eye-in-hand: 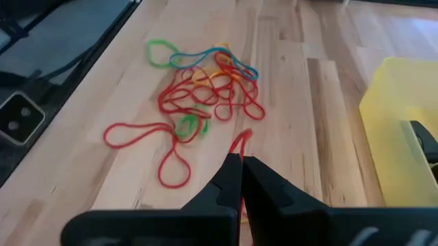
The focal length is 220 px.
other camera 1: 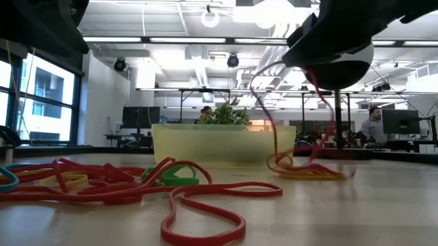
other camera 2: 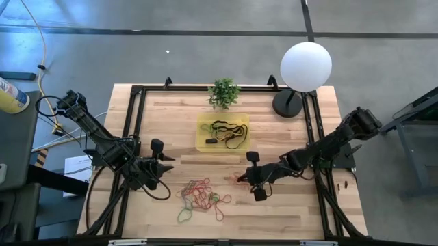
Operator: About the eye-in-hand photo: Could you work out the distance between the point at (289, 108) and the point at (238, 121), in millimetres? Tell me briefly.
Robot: roughly 71 mm
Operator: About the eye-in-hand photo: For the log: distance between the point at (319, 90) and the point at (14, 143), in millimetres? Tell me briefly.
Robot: ~359 mm
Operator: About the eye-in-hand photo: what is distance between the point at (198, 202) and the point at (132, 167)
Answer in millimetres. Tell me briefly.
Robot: About 192 mm, straight-line.
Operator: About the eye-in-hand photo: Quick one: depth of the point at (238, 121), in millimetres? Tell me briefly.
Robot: Roughly 271 mm.
